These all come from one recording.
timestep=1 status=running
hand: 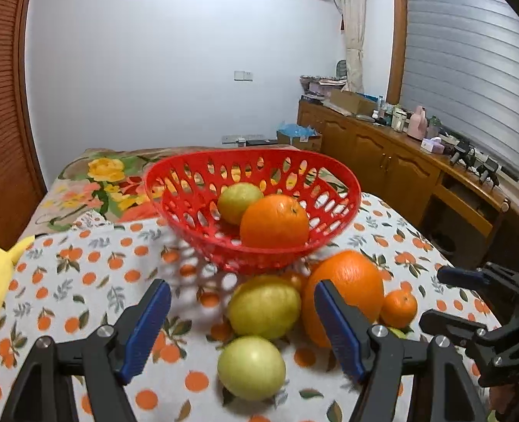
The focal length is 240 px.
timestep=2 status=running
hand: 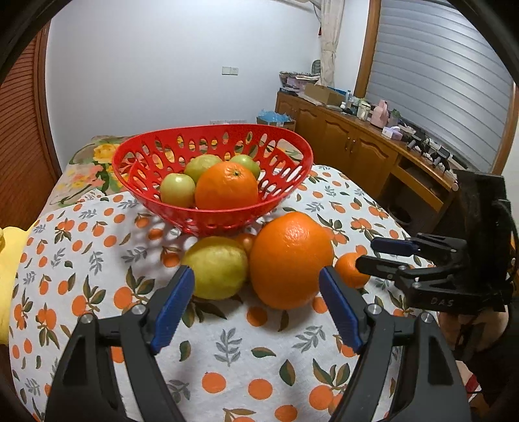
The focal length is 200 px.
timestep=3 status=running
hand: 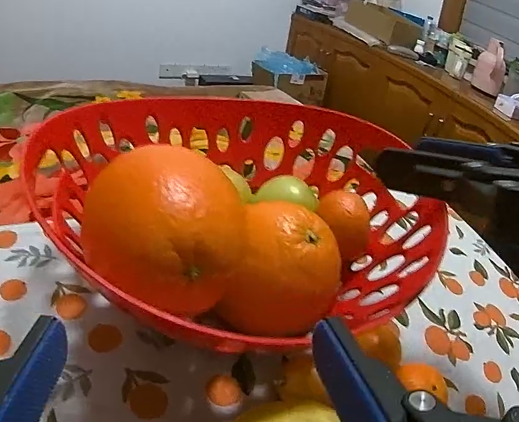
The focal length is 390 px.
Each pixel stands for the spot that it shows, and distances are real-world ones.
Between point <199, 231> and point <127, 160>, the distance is 4.7 centimeters.
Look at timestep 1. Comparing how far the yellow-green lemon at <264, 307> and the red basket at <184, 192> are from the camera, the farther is the red basket.
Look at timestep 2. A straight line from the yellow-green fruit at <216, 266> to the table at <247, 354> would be 8.6 centimeters long.
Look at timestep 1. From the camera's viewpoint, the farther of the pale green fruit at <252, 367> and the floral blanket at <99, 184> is the floral blanket.
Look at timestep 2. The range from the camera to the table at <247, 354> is 14.7 centimeters.
